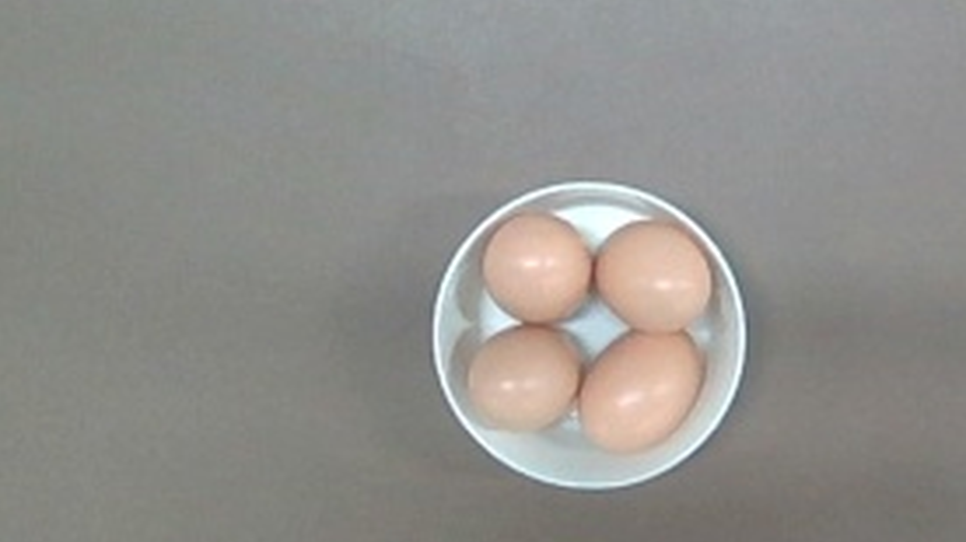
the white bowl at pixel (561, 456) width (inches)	5
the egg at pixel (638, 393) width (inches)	2
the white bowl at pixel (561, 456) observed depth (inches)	21
